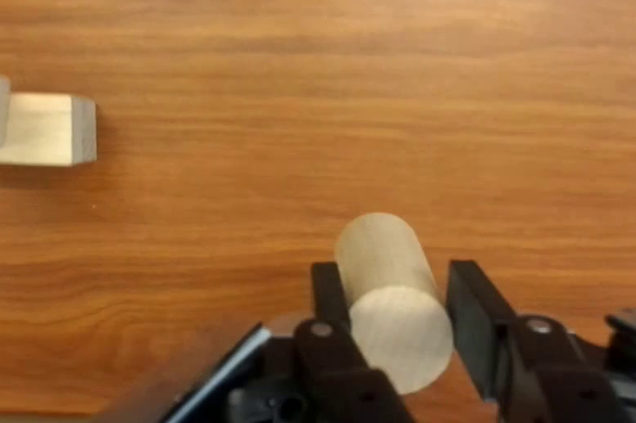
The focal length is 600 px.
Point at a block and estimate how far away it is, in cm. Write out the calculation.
Location: (51, 127)
Edges: (41, 164), (43, 93)
Size in pixels = √((43 − 41)² + (164 − 93)²) = 71 px
Actual size ≈ 3.0 cm
Depth = focal length × actual size / size in pixels = 600 × 3.0 / 71 = 25.4 cm
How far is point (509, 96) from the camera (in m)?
0.300
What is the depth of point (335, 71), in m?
0.298
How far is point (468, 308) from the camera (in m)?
0.143
